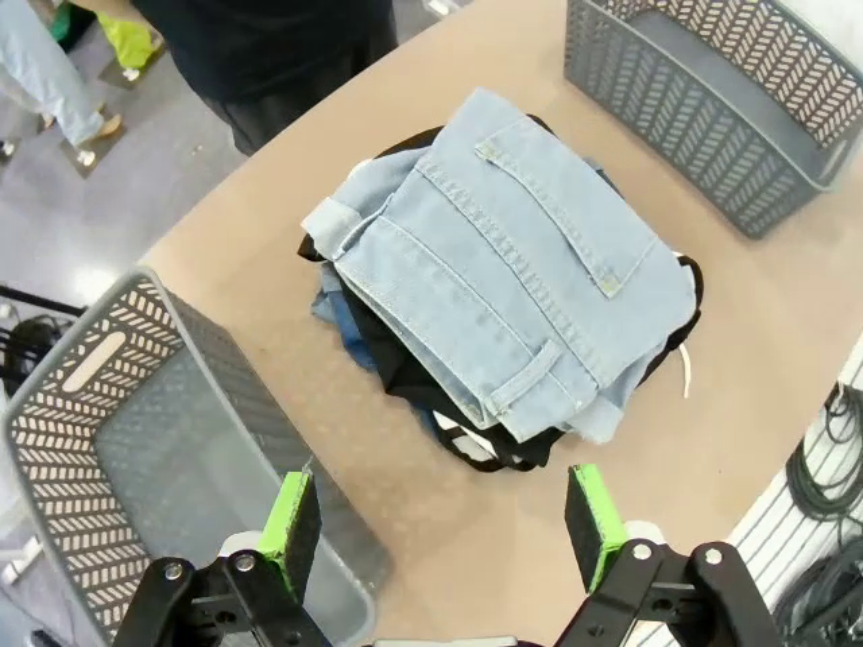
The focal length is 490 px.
* **Euclidean the grey basket at (730,86)–the plain black garment at (237,50):** 607 mm.
* **the plain black garment at (237,50) depth value:** 517 mm.
* **farther object (the grey basket at (730,86) | the light denim garment at (514,272)):** The grey basket.
* **the light denim garment at (514,272) width estimate:** 229 mm.
